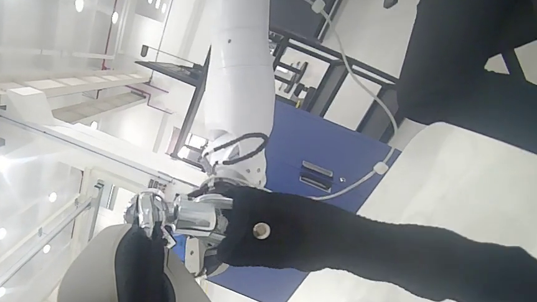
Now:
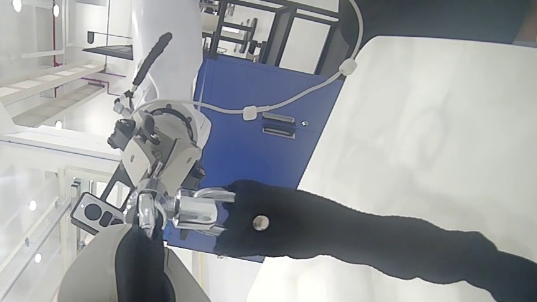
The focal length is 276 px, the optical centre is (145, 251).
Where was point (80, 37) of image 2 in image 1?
[133, 47]
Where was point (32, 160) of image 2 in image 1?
[61, 153]
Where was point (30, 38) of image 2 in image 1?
[85, 39]
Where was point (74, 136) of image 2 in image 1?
[107, 140]
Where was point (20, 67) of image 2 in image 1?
[69, 63]
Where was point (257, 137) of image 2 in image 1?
[294, 184]
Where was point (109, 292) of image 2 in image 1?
moved
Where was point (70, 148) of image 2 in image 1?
[100, 149]
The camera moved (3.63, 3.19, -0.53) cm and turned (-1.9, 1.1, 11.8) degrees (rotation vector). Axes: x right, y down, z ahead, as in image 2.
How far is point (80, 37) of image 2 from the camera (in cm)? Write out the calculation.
In image 1: (133, 47)
Lens distortion: small
Without the rotation = (133, 47) rotated by (1.9, -1.1, -11.8) degrees = (84, 40)
Parallax in x = 84 - 80 = 4 px, too small to triangulate
Depth ≈ 537.6 cm
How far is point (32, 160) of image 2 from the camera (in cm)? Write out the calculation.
In image 1: (61, 153)
Lens distortion: small
Without the rotation = (61, 153) rotated by (1.9, -1.1, -11.8) degrees = (35, 162)
Parallax in x = 35 - 32 = 3 px, too small to triangulate
Depth ≈ 358.6 cm
